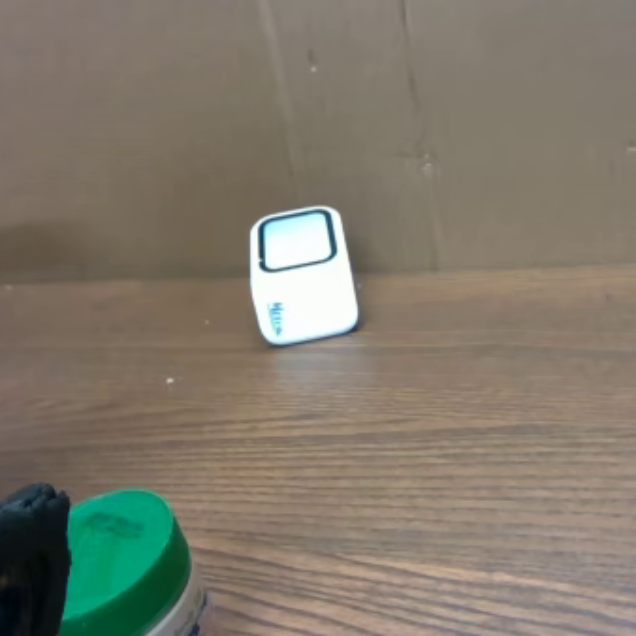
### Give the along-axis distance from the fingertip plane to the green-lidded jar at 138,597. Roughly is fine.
8 cm

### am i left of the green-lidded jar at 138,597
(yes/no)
no

